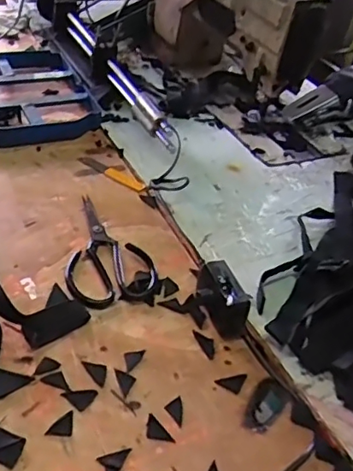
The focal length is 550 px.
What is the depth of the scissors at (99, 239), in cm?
67.2
